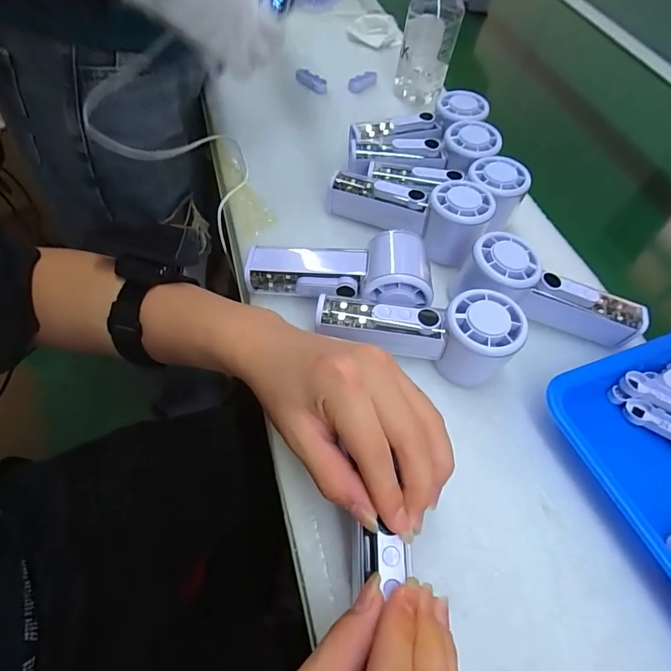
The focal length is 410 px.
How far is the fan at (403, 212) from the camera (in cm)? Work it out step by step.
Opposite edges: (337, 172), (477, 239)
True span ≈ 14.9 cm
Span in the image = √((477 − 337)² + (239 − 172)²) = 155 px
Distance = focal length × true span / span in the image = 410 × 14.9 / 155 = 39.4 cm
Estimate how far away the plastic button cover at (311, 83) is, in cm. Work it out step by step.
Opposite edges: (295, 72), (327, 90)
True span ≈ 4.9 cm
Span in the image = √((327 − 295)² + (90 − 72)²) = 37 px
Distance = focal length × true span / span in the image = 410 × 4.9 / 37 = 54.3 cm
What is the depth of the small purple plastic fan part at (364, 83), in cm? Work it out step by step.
Opposite edges: (348, 89), (377, 75)
True span ≈ 4.5 cm
Span in the image = √((377 − 348)² + (89 − 75)²) = 32 px
Distance = focal length × true span / span in the image = 410 × 4.5 / 32 = 57.7 cm
